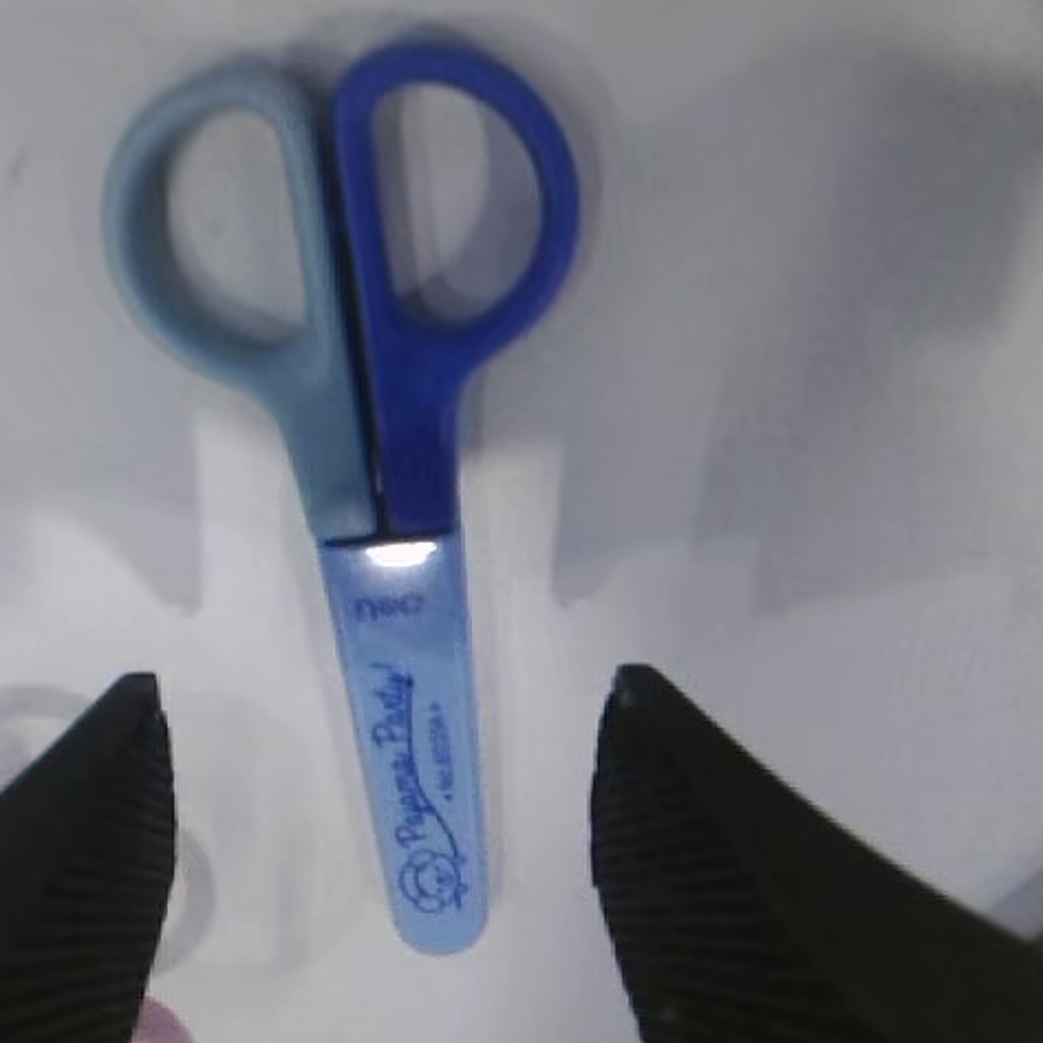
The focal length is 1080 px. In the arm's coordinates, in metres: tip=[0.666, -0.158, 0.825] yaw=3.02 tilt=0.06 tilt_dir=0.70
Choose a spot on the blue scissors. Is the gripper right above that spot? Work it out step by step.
Blue scissors: pixel (373, 450)
Going straight down, the gripper lands at: (381, 612)
Offset right in the picture ≈ -0.002 m
Offset up in the picture ≈ 0.021 m
Picture right, in the arm's axes = (cos(yaw), sin(yaw)) = (cos(3.02), sin(3.02)) = (-0.993, 0.121)
Picture up, in the arm's axes = (-sin(yaw), cos(yaw)) = (-0.121, -0.993)
Move = offset right · picture right + offset up · picture up = -0.002 · (-0.993, 0.121) + 0.021 · (-0.121, -0.993) = (-0.001, -0.021) m
Goal = tip + move = (0.666, -0.158) + (-0.001, -0.021) = (0.665, -0.179) m
Length of the move = √((-0.001)² + (-0.021)²) = 0.021 m
Lined up (within 0.02 m)? 0.021 ≥ 0.02, so no
